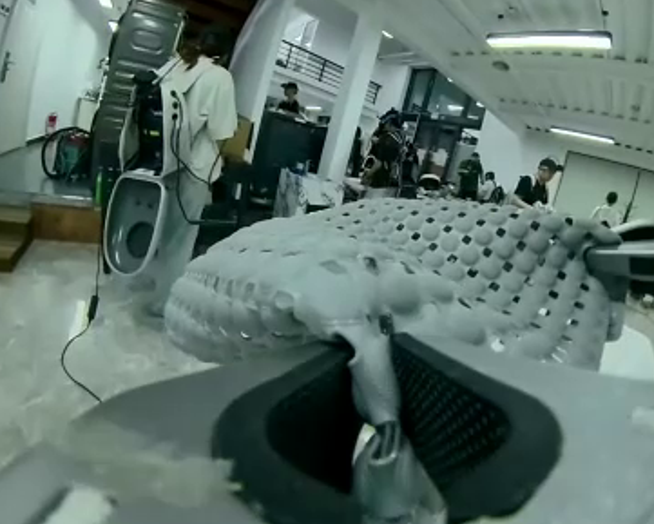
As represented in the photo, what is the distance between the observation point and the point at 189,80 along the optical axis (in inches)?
39.12

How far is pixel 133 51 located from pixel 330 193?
2.00 meters

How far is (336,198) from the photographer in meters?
2.38

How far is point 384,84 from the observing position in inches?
182.87

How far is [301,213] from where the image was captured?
2243 millimetres

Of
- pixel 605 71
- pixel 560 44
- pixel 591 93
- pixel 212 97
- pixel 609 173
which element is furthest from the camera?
pixel 609 173

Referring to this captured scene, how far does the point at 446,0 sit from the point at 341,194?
219.4cm

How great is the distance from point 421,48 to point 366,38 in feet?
2.81

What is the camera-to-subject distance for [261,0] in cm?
215.5

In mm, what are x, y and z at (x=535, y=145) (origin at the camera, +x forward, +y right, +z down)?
(3874, 3901, -2027)

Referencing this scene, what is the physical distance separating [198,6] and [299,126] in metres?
1.76

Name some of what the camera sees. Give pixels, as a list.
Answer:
- mat (408,263)

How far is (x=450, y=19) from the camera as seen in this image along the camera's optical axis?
193.5 centimetres

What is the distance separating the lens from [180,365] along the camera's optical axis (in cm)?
126.2

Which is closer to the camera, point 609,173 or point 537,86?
point 537,86

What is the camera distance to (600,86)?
1.81 metres

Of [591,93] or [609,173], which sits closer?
[591,93]

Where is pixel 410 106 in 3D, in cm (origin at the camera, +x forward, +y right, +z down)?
(466.4, 163.2, -309.2)
